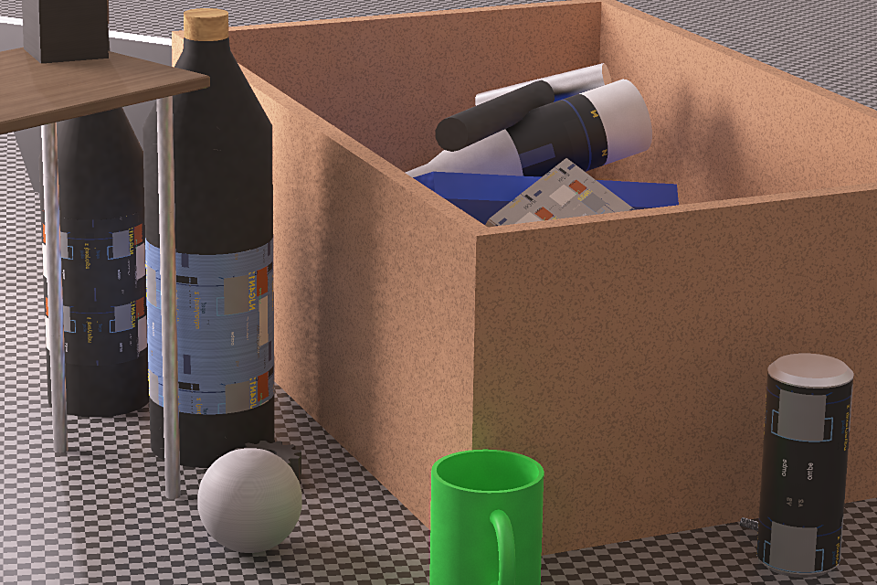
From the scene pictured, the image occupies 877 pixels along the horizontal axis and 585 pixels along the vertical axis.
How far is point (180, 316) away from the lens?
1.684 meters

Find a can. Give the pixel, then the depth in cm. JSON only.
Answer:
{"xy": [804, 464], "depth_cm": 153.3}

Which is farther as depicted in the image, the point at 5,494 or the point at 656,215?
the point at 5,494

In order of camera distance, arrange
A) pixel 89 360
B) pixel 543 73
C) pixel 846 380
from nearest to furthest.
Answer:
pixel 846 380, pixel 89 360, pixel 543 73

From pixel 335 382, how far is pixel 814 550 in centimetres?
38.2

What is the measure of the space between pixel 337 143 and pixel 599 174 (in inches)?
21.33

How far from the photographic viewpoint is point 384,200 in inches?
64.17

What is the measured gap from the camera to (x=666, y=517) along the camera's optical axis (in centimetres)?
161.8

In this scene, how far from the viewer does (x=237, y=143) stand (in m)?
1.649

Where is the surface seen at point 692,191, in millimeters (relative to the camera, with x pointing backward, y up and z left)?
(-2044, 83, -209)

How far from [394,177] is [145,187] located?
0.183m

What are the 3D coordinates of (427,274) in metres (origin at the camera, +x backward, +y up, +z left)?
(-1.577, 0.011, 0.007)

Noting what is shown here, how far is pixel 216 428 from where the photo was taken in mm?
1708

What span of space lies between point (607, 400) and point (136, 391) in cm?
40.8

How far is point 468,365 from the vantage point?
1.532 meters

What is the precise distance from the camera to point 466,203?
1826 mm

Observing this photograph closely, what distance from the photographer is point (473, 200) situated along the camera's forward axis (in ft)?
5.958

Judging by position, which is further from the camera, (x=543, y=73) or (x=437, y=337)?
(x=543, y=73)
